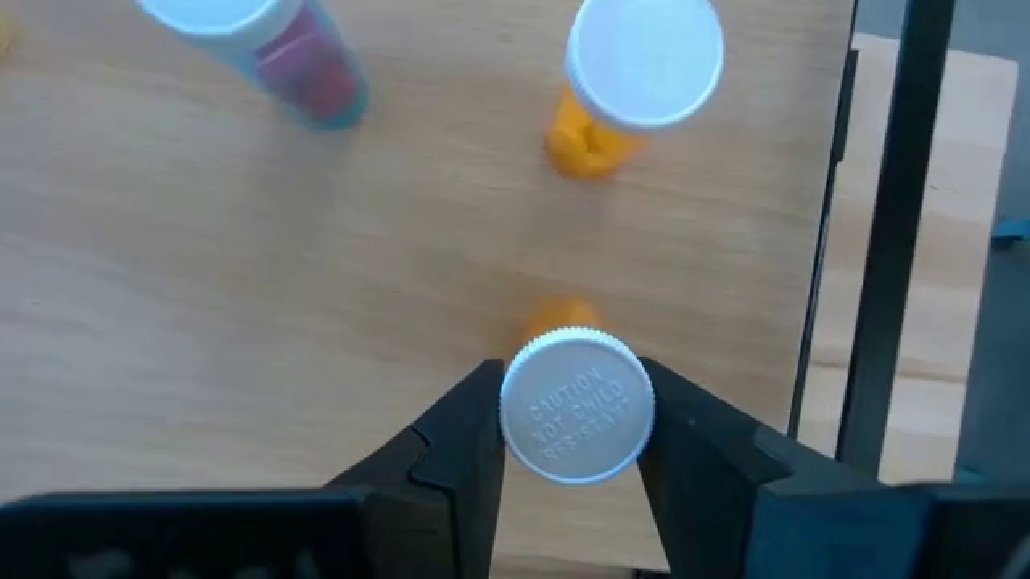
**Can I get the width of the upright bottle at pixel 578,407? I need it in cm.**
2.7 cm.

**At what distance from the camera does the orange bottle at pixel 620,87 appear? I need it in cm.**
8.6 cm.

